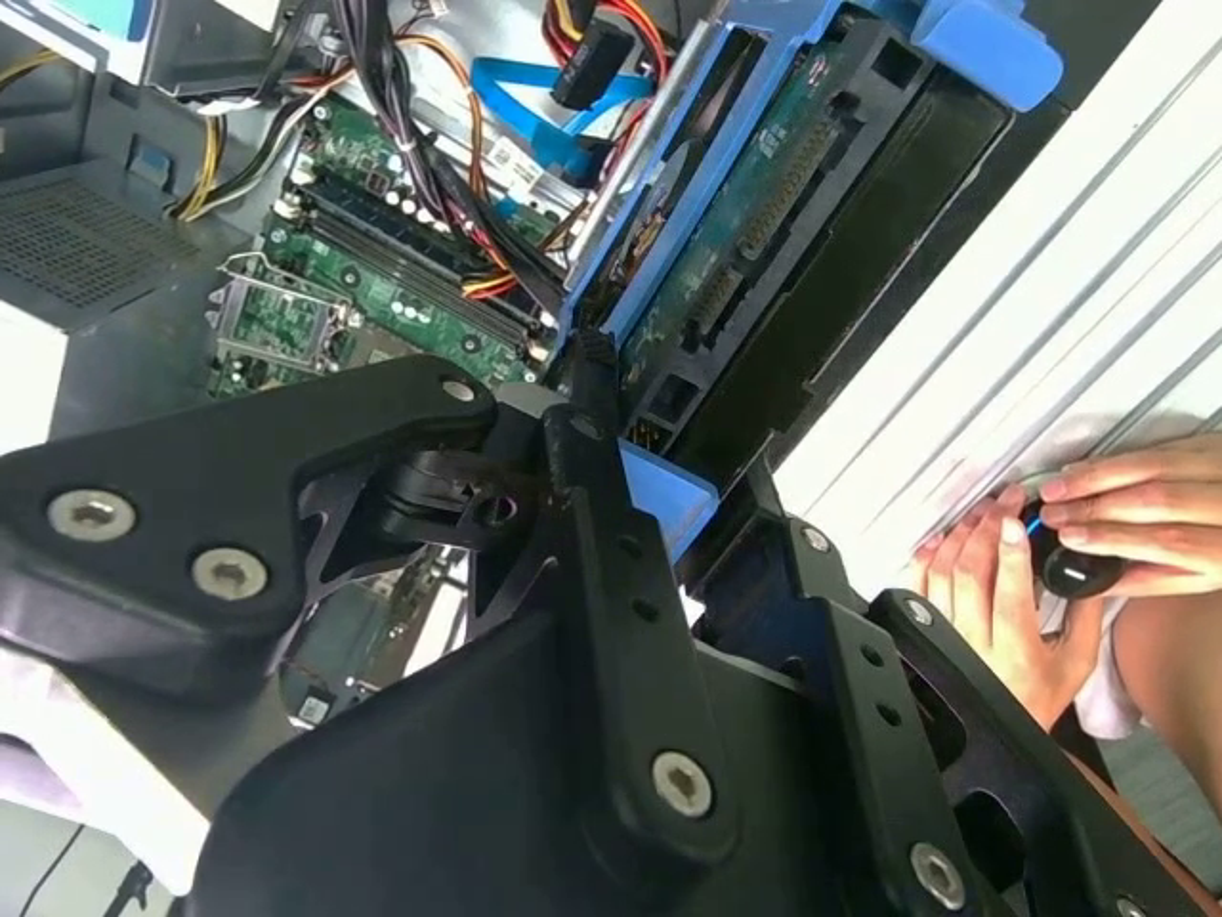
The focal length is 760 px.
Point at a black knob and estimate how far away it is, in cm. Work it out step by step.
Position in the image: (1072, 574)
Edges: (1027, 533), (1105, 589)
Span in the image = sqrt((1105 - 1027)^2 + (589 - 533)^2) = 96 px
Physical span ≈ 5.4 cm
Distance = focal length * physical span / span in the image = 760 * 5.4 / 96 = 42.8 cm
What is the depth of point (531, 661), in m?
0.077
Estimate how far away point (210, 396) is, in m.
0.476
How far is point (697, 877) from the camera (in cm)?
5.8
